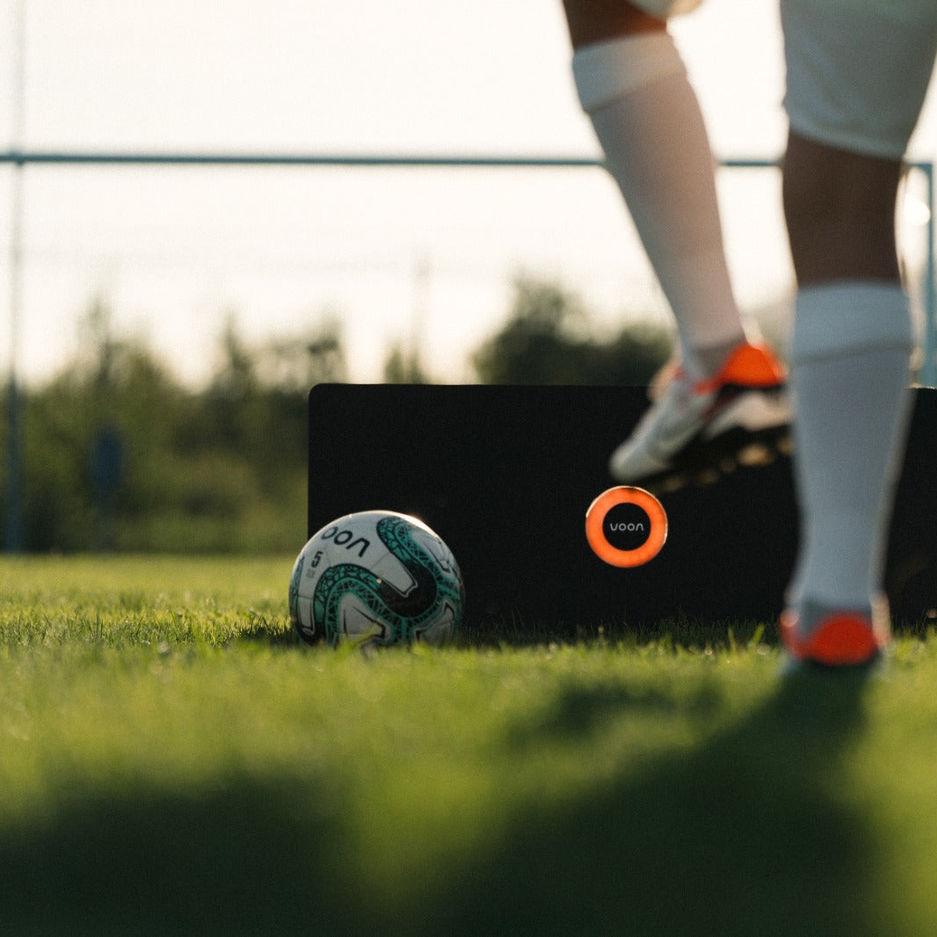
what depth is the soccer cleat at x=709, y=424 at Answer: 2.4 metres
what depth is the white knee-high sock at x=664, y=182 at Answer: 2.4 metres
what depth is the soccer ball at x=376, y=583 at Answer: 2.7 metres
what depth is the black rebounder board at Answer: 3.0 metres
